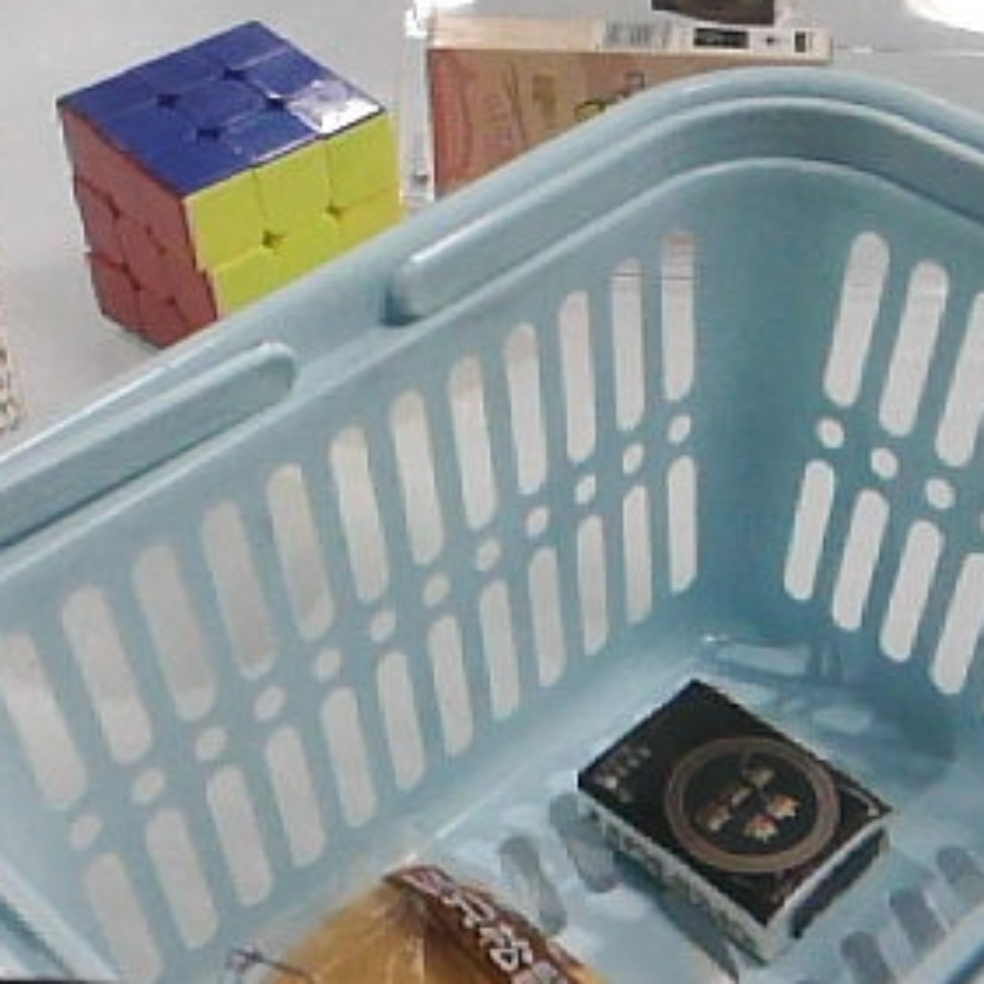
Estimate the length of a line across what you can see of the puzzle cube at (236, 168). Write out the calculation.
Actual size ≈ 12.4 cm
Endpoints: (85, 233), (378, 109)
Apparent size = √((378 − 85)² + (233 − 109)²) = 318 px
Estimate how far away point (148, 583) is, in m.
0.39
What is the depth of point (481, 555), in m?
0.47
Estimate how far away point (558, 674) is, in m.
0.52
